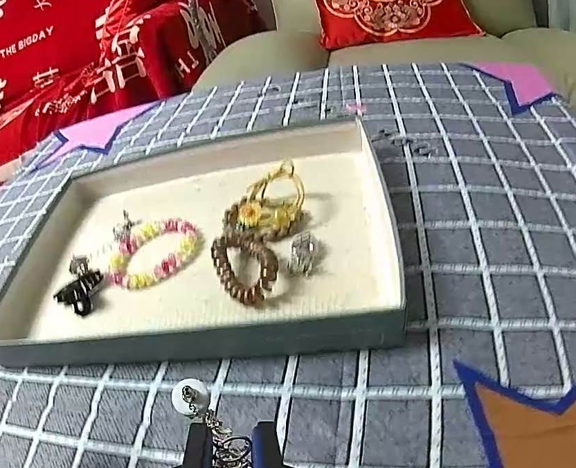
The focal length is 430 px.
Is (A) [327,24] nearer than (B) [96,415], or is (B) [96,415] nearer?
(B) [96,415]

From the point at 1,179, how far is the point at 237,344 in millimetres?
1340

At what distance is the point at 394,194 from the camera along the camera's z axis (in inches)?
12.65

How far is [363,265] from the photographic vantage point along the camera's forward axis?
10.61 inches

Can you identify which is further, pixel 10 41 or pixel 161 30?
pixel 10 41

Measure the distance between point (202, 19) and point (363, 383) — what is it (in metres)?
1.20

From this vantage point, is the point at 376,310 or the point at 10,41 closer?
the point at 376,310

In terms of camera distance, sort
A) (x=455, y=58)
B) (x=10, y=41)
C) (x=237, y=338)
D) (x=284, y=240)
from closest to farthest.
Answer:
(x=237, y=338), (x=284, y=240), (x=455, y=58), (x=10, y=41)

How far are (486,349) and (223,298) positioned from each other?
163 mm

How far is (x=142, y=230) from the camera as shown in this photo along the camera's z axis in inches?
13.02

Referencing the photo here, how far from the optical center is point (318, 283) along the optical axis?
0.26m

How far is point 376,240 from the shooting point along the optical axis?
0.927ft

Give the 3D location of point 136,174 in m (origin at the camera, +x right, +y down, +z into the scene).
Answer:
(-0.144, -0.062, 0.395)

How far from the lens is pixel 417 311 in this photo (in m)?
0.24

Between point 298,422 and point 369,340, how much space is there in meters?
0.06

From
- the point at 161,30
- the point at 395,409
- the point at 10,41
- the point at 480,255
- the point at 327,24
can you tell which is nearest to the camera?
the point at 395,409

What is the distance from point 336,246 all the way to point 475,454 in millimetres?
161

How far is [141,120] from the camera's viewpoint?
1.848 feet

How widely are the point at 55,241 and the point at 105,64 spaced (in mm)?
763

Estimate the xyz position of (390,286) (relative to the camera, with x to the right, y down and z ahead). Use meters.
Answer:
(0.060, 0.029, 0.246)

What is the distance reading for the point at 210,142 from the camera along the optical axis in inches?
14.81

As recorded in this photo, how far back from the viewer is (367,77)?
509 mm

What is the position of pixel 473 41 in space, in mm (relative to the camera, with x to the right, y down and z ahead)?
(443, -473, 870)
